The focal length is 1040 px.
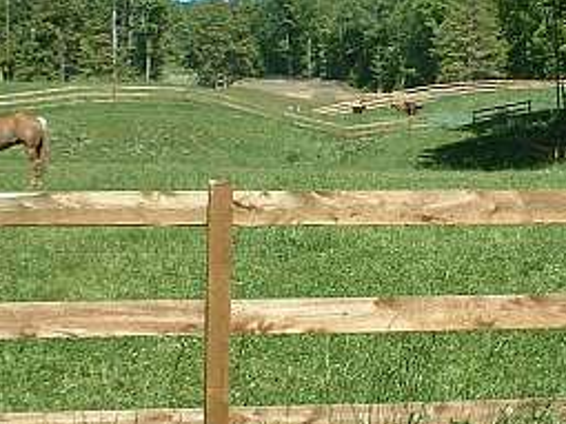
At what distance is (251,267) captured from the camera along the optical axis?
44.7 feet

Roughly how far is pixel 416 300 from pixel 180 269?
853 centimetres

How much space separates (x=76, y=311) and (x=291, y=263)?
8.64 meters

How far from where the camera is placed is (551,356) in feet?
27.1

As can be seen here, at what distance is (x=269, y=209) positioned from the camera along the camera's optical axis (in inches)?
214

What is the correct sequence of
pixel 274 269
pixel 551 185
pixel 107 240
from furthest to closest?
pixel 551 185
pixel 107 240
pixel 274 269

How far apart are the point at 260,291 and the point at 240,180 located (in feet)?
56.1

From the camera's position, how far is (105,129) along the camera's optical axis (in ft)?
181

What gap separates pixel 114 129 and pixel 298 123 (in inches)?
673

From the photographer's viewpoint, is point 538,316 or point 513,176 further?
point 513,176

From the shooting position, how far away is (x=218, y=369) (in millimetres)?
5313

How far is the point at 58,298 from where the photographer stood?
11.4 m

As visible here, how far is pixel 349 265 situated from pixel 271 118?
55508mm

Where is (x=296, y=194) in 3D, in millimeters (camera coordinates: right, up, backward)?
(72, 93, -5371)

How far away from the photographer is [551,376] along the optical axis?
7517 mm

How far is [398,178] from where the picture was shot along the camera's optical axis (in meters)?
28.4

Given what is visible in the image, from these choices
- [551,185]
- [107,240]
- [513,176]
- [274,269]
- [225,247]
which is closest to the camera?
[225,247]

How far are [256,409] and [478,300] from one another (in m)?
1.26

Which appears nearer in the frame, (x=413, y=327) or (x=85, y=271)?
(x=413, y=327)

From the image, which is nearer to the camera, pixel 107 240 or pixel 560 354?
pixel 560 354

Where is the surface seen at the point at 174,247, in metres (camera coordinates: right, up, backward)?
(-1.62, -0.52, -16.00)

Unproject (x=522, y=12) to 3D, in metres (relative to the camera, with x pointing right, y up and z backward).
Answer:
(11.76, 9.81, -49.67)
